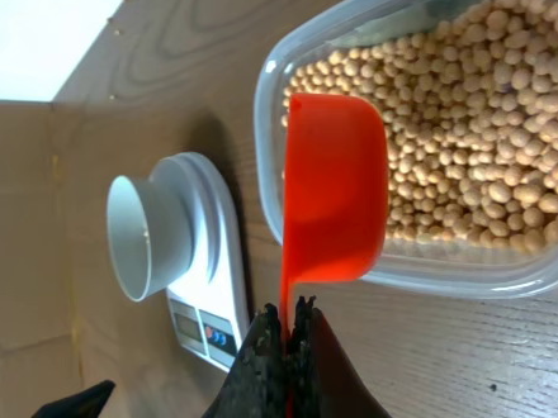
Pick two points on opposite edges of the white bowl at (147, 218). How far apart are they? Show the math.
Physical size ≈ 10.0 cm
Edge pixels: (144, 180), (154, 291)
Size in the image = √((154 - 144)² + (291 - 180)²) = 111 px
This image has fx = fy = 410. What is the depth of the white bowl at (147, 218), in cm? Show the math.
Distance = focal length × physical size / size in the image = 410 × 10.0 / 111 = 36.9 cm
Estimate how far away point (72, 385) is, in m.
1.07
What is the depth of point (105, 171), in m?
0.71
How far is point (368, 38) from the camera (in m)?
0.18
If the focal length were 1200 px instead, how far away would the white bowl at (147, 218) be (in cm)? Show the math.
Distance = focal length × physical size / size in the image = 1200 × 10.0 / 111 = 108.1 cm
